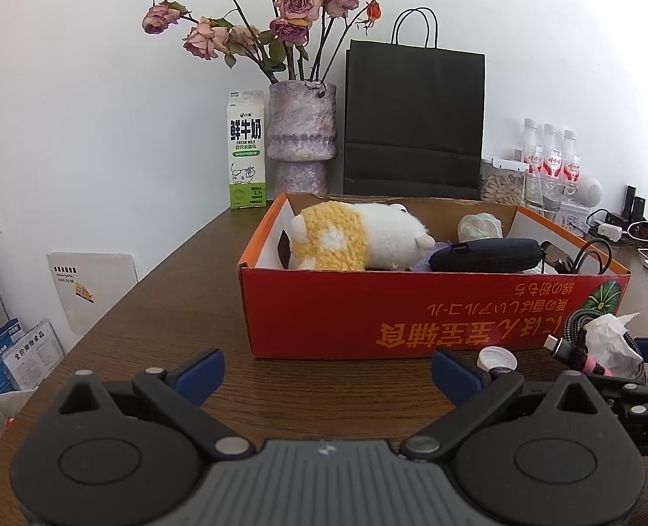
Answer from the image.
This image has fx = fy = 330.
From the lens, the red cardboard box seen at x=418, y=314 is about 20cm away.
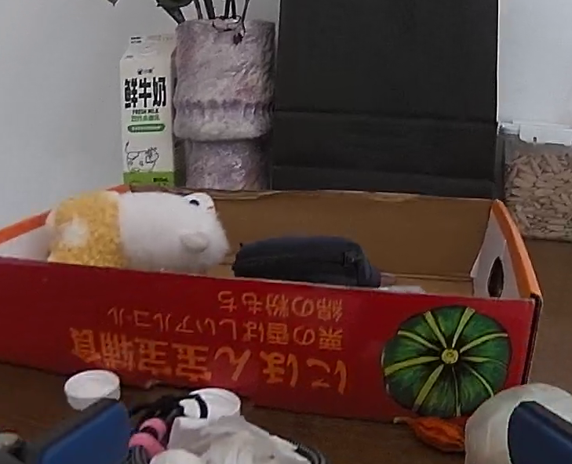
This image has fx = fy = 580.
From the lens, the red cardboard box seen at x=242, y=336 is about 28cm away.
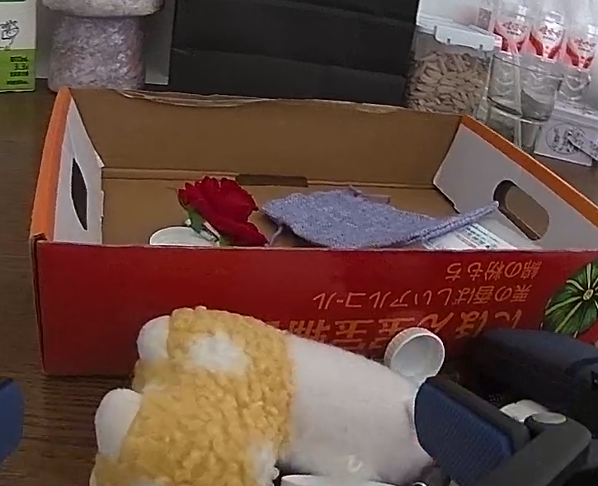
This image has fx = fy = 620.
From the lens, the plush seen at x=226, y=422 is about 18cm away.
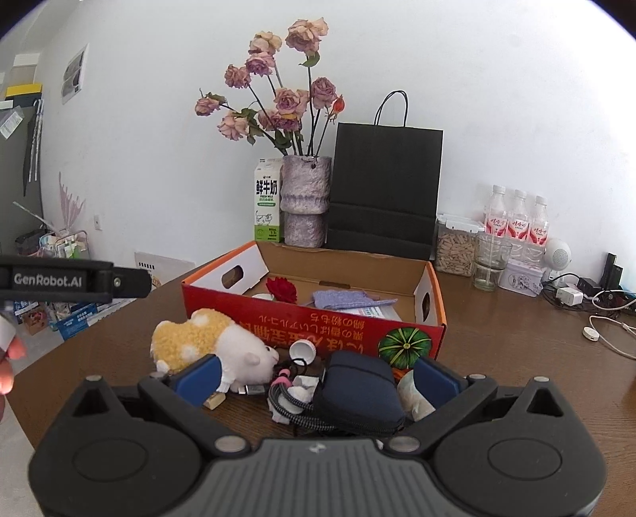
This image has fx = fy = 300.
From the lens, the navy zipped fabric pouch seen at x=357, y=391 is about 21cm away.
